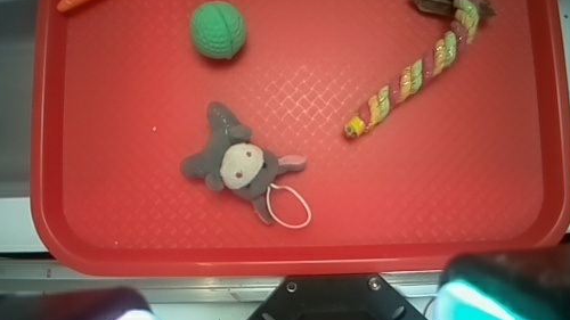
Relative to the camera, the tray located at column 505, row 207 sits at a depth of 27 cm.
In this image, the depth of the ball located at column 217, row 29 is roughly 25 cm.
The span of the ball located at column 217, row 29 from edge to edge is 4 cm.
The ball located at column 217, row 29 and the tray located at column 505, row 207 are 24 cm apart.
